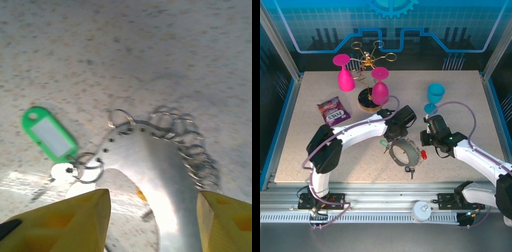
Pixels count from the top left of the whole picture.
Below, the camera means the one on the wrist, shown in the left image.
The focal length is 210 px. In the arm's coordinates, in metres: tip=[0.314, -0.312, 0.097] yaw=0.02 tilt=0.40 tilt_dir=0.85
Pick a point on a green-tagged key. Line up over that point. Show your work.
Green-tagged key: at (50, 135)
Going straight down, the gripper lands at: (126, 149)
Offset right in the image ≈ -0.059 m
Offset up in the image ≈ 0.016 m
Image right, in the arm's axes = (cos(yaw), sin(yaw)) = (cos(0.02), sin(0.02)) = (1.000, 0.020)
Image up, in the arm's axes = (-sin(yaw), cos(yaw)) = (-0.020, 1.000)
Move = offset right · image right + offset up · image up = -0.059 · (1.000, 0.020) + 0.016 · (-0.020, 1.000) = (-0.059, 0.015) m
New position = tip + move = (0.314, -0.312) + (-0.059, 0.015) = (0.255, -0.297) m
Distance to move = √((-0.059)² + 0.015²) = 0.061 m
Already lined up (within 0.02 m)? 0.061 ≥ 0.02, so no
